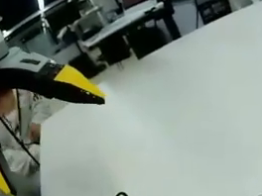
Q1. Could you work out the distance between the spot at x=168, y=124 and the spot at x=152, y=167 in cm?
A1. 7.1 centimetres

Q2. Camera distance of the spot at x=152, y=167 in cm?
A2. 20.5 centimetres

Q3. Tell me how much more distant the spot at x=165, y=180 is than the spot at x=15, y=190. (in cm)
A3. 6.8 centimetres

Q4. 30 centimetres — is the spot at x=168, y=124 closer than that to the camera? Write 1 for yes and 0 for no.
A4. 1

